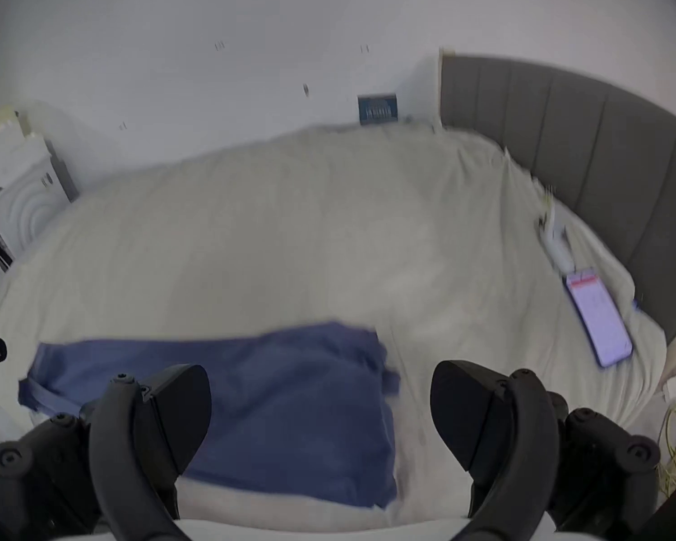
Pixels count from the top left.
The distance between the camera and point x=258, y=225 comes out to 485 mm.
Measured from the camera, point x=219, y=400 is 255 mm away.
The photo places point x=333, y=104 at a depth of 967 mm.
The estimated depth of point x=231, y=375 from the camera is 278 mm.
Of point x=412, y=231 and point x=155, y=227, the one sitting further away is point x=155, y=227.
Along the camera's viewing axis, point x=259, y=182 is 625 mm out.
